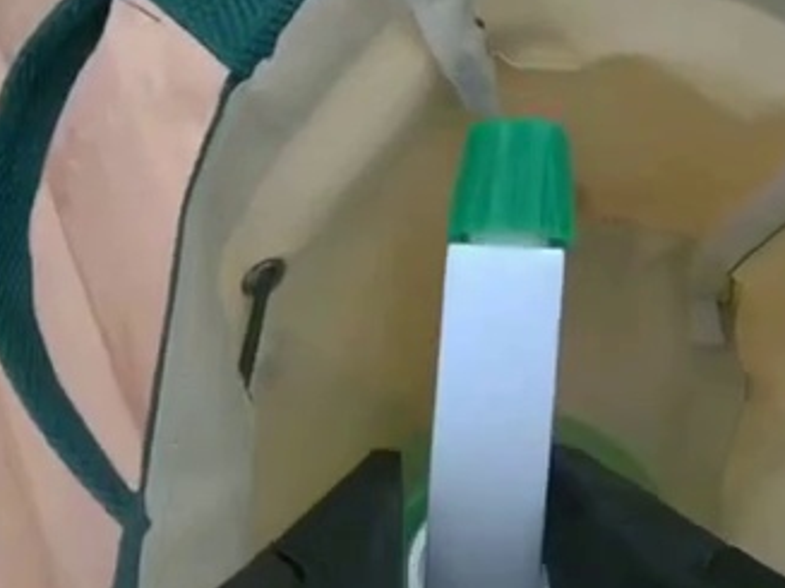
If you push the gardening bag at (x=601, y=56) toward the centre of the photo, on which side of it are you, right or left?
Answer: Right.
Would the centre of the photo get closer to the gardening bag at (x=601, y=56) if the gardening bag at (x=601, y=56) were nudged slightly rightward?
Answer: No.
